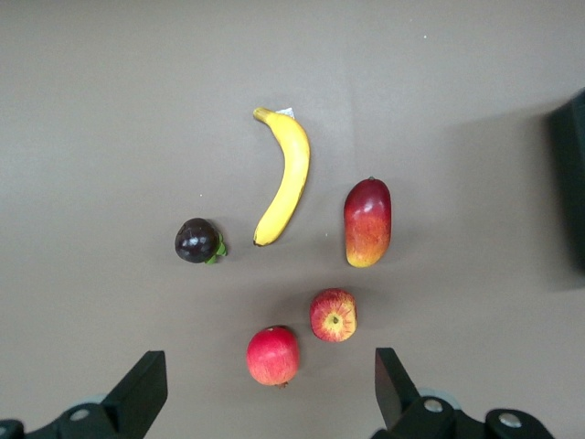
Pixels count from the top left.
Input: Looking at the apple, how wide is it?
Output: 6.1 cm
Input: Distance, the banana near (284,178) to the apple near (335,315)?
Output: 19.3 cm
